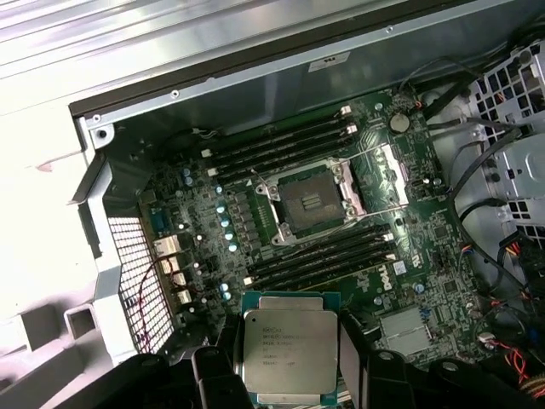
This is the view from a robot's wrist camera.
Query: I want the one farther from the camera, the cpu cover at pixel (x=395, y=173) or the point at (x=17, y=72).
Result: The point at (x=17, y=72) is deeper.
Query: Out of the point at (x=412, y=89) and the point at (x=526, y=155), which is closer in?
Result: The point at (x=526, y=155).
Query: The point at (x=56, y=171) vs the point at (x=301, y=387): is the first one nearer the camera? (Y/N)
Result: N.
